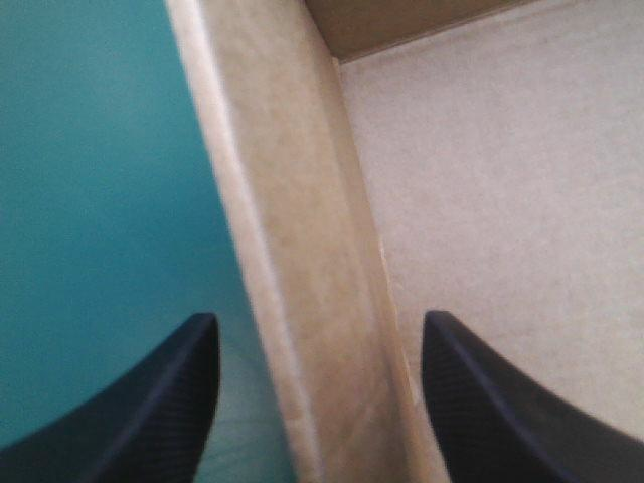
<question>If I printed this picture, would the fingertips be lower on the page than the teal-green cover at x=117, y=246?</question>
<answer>yes</answer>
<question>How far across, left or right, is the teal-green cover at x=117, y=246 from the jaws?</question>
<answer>left 0.077 m</answer>
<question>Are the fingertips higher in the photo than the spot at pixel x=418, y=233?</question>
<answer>no</answer>
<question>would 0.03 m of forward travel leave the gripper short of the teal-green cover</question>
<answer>yes</answer>
